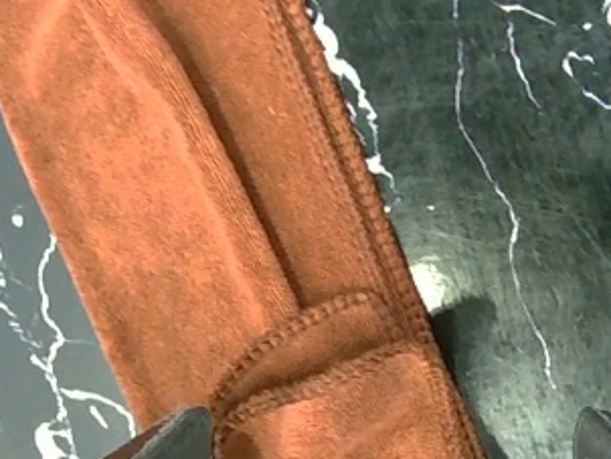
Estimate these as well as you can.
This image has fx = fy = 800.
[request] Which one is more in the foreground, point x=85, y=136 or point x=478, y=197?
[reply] point x=478, y=197
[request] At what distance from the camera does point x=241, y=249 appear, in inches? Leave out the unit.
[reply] 10.9
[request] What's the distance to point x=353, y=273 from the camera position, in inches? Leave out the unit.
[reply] 10.6
